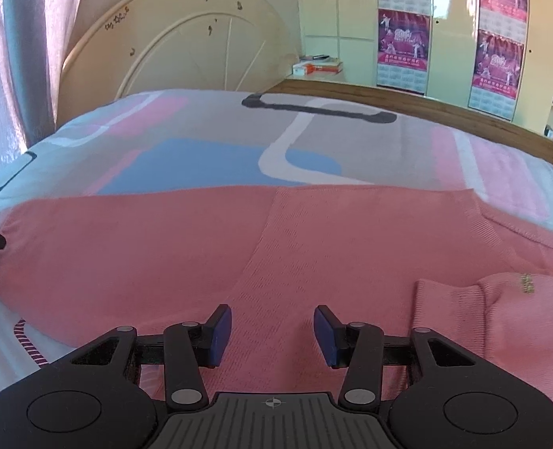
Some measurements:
Question: Based on this photo, what's the distance between the cream headboard at (179,46) and the bed cover at (202,157) in cm? Round it. Answer in JSON.
Answer: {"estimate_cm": 94}

Question: The spot at pixel (318,75) is how far from the pink knitted sweater at (195,252) in cm? Round it. Answer in JSON.
Answer: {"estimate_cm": 204}

Question: How far does the camera sit from the spot at pixel (308,3) in cm? Round it. Answer in JSON.
Answer: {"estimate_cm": 180}

Question: Which one is farther, camera-wise: the cream headboard at (179,46) or the bed cover at (202,157)? Answer in JSON.
Answer: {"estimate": "cream headboard"}

Question: Distance from camera: which is greater, the pink knitted sweater at (195,252) or the spot at pixel (114,310)? Answer in JSON.
Answer: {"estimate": "pink knitted sweater at (195,252)"}

Question: i need the depth for the spot at pixel (318,75)
(in cm) Round it. Answer in JSON.
Answer: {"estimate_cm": 190}

Question: What's the camera's distance to the spot at pixel (356,90) in cm? Round it. Answer in JSON.
Answer: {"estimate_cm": 163}

